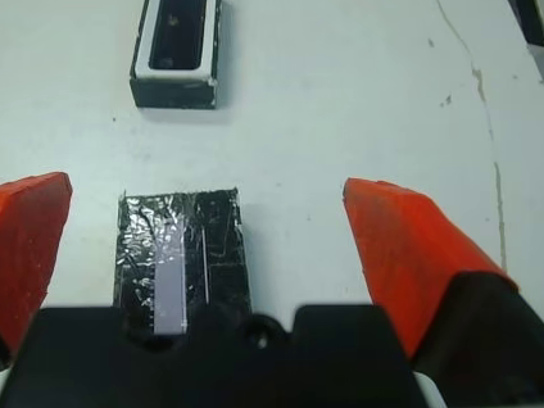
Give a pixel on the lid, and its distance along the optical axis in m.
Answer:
(180, 257), 0.153 m

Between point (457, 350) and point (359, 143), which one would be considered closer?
point (457, 350)

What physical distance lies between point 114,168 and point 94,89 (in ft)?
0.219

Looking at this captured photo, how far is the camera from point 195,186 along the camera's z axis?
19.9 cm

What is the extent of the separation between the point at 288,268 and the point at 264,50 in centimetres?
15.0

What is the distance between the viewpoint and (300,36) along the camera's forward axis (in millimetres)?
268

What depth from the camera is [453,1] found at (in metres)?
0.301

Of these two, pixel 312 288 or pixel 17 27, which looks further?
pixel 17 27

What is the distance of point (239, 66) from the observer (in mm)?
248

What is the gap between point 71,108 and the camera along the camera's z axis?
22.3 centimetres

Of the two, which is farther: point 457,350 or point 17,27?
point 17,27

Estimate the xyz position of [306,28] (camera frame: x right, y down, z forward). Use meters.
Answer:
(0.022, -0.118, 0.272)

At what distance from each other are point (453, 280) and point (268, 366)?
0.045m

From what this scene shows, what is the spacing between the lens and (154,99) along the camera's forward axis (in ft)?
0.713

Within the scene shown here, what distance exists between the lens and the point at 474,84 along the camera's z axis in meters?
0.257

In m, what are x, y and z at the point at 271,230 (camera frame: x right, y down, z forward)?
(0.000, 0.013, 0.191)

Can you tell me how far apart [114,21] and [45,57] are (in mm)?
55

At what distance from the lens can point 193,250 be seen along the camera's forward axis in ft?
0.507
